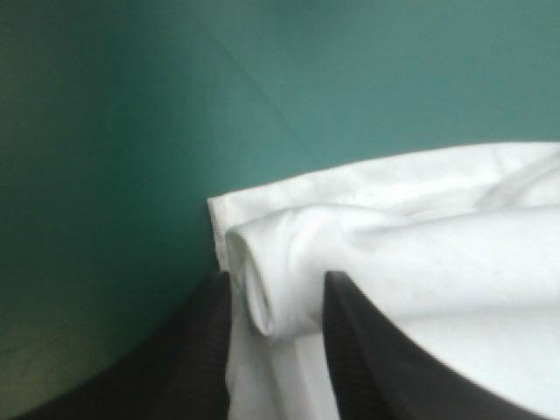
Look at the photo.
[INFO] estimated depth of the surface at (138, 192): 0.17 m
[INFO] the surface at (36, 178) depth value: 0.17 m
[INFO] the surface at (461, 268) depth from viewpoint: 0.14 m
[INFO] the surface at (96, 154) camera range: 0.17 m
[INFO] the surface at (191, 52) range from camera: 0.18 m
[INFO] proximity winner the surface at (367, 221) vs the surface at (463, 121): the surface at (367, 221)
[INFO] distance from the surface at (191, 52) to the surface at (461, 268): 0.13 m
